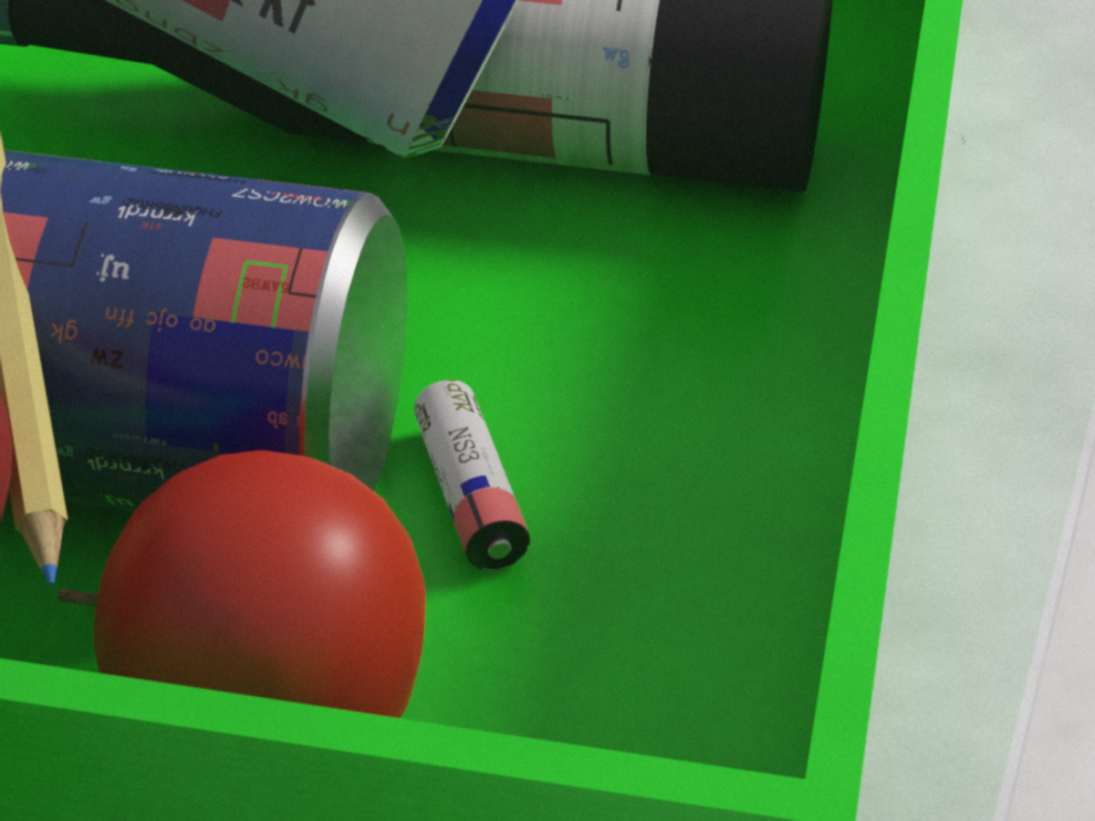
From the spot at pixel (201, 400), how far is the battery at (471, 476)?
Around 2.7 inches

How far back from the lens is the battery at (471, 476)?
Around 20.6 inches

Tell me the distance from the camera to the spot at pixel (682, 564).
Around 20.6 inches

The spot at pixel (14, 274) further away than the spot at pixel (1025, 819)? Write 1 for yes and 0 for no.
0

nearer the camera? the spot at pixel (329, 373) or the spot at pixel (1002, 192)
The spot at pixel (329, 373)

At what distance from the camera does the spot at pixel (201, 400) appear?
Around 19.1 inches

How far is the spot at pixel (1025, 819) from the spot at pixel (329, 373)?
Around 34.4 inches

